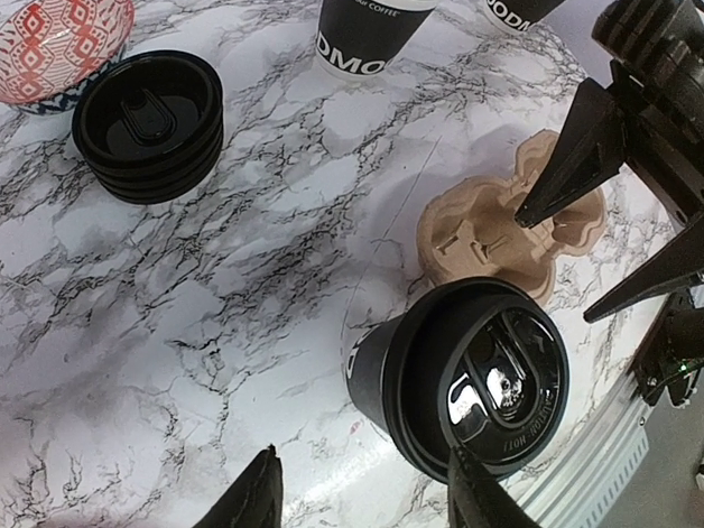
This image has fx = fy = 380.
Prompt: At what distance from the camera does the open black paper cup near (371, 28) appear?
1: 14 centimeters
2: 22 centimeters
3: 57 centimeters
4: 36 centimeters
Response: 2

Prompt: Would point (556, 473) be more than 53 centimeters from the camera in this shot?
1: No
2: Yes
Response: 1

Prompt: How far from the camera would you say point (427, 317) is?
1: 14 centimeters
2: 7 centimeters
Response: 1

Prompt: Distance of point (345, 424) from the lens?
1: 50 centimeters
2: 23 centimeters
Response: 2

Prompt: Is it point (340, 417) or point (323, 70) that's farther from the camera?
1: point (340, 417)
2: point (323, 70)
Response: 2

